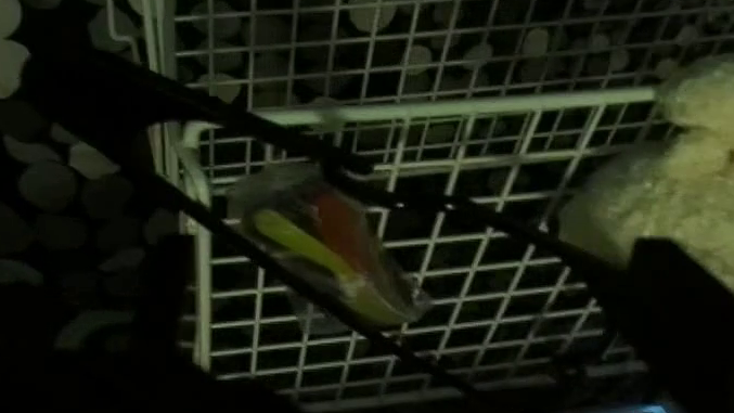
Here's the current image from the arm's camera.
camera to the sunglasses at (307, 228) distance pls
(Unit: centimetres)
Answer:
Approximately 31.1 centimetres.
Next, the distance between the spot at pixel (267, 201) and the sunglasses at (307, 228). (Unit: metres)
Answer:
Straight line: 0.019 metres.
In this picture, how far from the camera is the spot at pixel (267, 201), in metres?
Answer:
0.311 metres, roughly.
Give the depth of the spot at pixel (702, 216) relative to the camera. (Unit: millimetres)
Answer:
Its depth is about 330 millimetres.
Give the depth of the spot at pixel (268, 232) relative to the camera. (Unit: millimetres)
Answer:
Roughly 318 millimetres from the viewpoint.
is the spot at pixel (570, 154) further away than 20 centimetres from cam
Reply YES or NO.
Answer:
YES
